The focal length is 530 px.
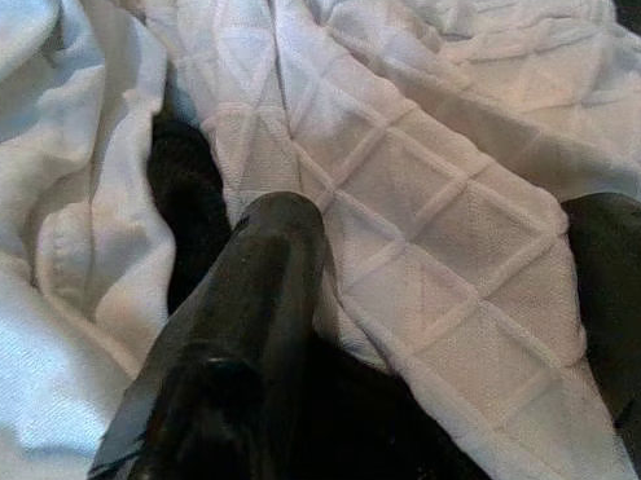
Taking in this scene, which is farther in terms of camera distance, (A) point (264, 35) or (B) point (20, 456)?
(A) point (264, 35)

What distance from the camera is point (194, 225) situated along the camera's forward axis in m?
0.10

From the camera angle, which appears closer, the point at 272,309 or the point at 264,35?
the point at 272,309

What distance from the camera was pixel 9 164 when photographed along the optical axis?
0.315 feet

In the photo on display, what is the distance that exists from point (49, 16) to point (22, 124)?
0.02 m

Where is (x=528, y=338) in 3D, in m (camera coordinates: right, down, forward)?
(0.031, 0.015, 0.077)

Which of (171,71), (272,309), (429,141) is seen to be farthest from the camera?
(171,71)

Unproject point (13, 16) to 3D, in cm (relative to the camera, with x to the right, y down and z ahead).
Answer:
(-6.1, -4.5, 10.7)

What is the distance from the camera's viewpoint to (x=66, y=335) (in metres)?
0.08

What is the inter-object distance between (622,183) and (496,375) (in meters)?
0.05

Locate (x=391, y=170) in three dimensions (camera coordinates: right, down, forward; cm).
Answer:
(1.3, -1.3, 9.4)

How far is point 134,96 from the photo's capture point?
0.12 meters

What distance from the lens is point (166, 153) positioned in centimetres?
11.5

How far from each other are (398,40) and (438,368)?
0.245 feet

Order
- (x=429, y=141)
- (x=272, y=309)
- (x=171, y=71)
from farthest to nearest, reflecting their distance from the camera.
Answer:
(x=171, y=71), (x=429, y=141), (x=272, y=309)

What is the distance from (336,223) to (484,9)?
0.09 m

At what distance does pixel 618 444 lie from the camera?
7.0cm

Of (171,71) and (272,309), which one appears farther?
(171,71)

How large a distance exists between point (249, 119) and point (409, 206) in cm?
4.4

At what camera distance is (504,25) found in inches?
5.66

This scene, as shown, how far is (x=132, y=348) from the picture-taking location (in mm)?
83

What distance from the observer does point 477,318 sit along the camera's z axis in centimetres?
8.2

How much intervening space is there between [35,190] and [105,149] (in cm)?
2.0
